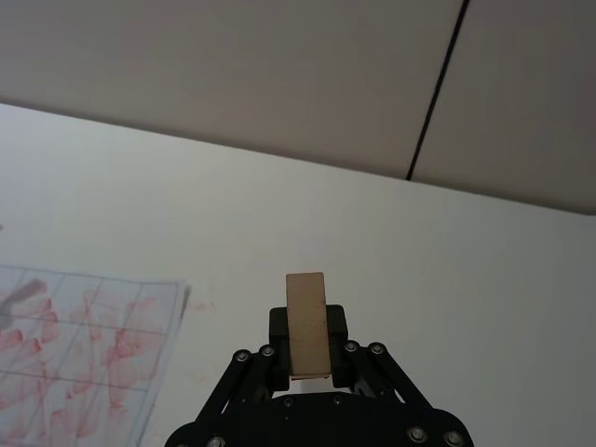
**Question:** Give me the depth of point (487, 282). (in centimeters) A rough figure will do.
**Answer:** ~30 cm.

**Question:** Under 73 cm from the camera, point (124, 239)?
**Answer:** Yes.

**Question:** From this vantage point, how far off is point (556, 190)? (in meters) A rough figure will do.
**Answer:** ~0.34 m.

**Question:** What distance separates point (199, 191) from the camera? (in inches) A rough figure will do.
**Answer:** ~14 in.

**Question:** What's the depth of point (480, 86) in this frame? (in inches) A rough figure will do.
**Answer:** ~11 in.

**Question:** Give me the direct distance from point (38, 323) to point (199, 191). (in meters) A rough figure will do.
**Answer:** ~0.17 m.

